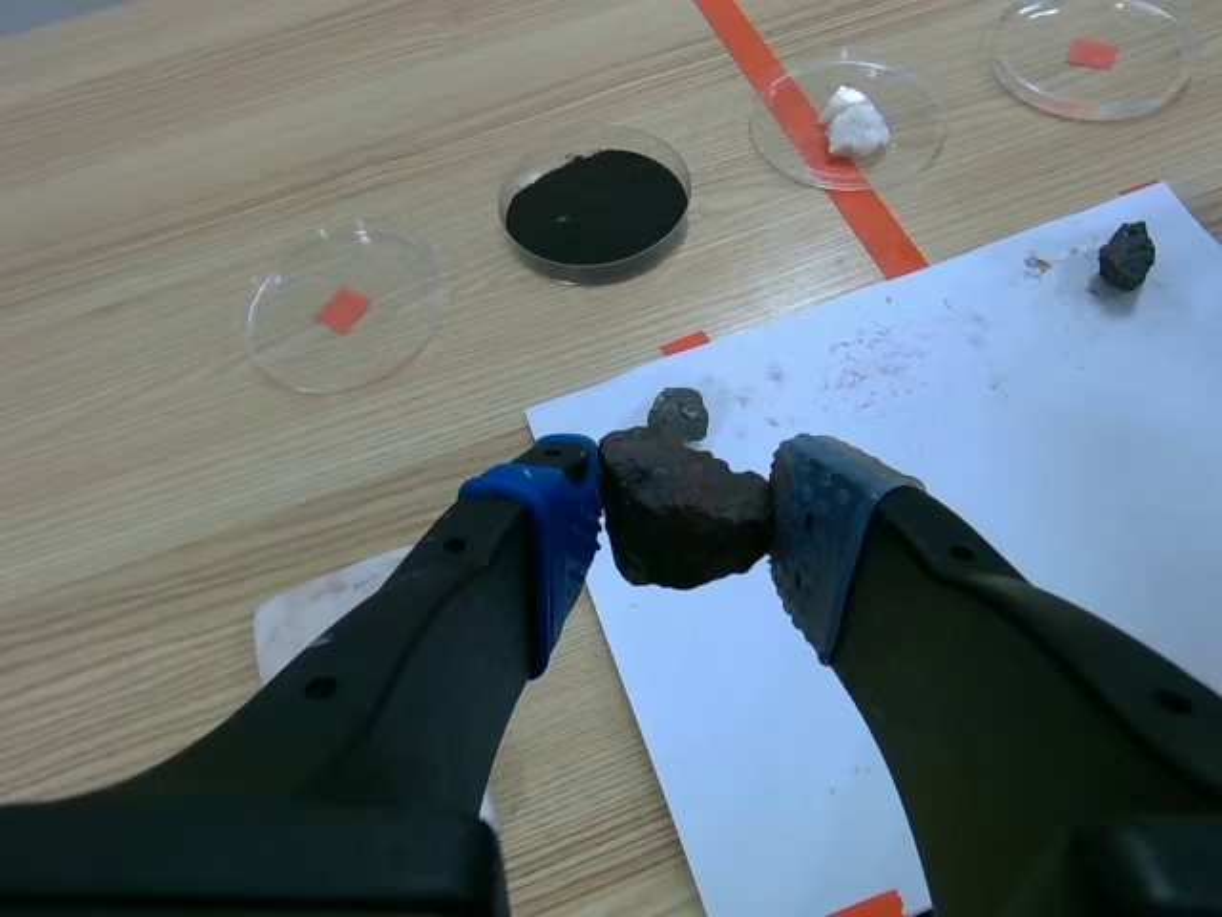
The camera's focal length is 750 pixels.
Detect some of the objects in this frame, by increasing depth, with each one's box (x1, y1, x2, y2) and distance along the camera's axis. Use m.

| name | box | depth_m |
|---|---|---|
| small dark gray rock | [600, 428, 773, 588] | 0.129 |
| small dark gray rock | [647, 388, 708, 443] | 0.279 |
| white paper sheet | [527, 185, 1222, 917] | 0.281 |
| small dark gray rock | [1098, 222, 1155, 290] | 0.292 |
| orange tape | [695, 0, 928, 279] | 0.326 |
| orange tape | [315, 287, 369, 334] | 0.337 |
| clear petri dish | [246, 220, 443, 394] | 0.338 |
| white rock | [829, 99, 890, 159] | 0.343 |
| black powder | [506, 149, 687, 266] | 0.348 |
| white rock | [819, 86, 869, 126] | 0.352 |
| clear petri dish | [748, 50, 945, 191] | 0.365 |
| clear petri dish | [991, 0, 1193, 120] | 0.369 |
| orange tape | [1067, 38, 1119, 69] | 0.371 |

